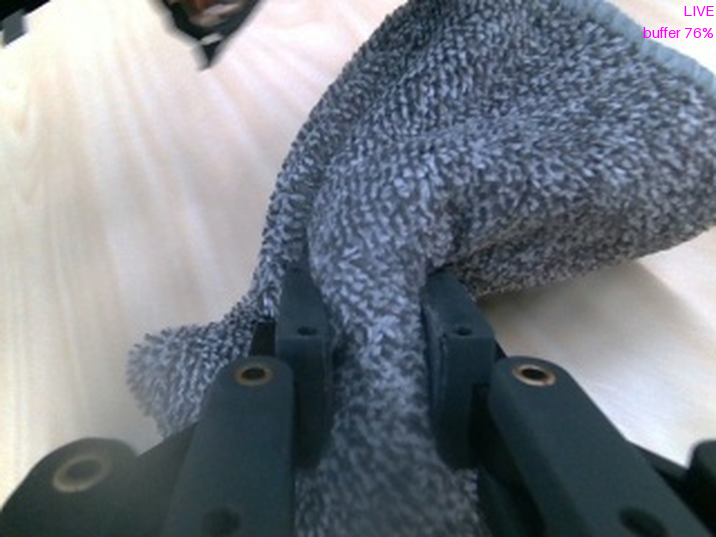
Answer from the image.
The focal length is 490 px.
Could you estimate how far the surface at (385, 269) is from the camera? 8.4 cm.
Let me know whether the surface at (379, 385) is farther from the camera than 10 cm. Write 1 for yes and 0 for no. 0
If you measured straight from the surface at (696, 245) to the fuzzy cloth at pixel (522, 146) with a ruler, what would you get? 9.2 cm.
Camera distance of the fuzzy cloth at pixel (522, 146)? 8.7 cm.
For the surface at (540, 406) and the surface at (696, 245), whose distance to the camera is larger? The surface at (696, 245).
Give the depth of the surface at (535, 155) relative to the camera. 8.6 cm.
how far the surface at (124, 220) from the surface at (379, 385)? 18.4 cm.
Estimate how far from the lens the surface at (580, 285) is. 14.9 cm.
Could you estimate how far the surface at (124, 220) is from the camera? 21.7 cm.
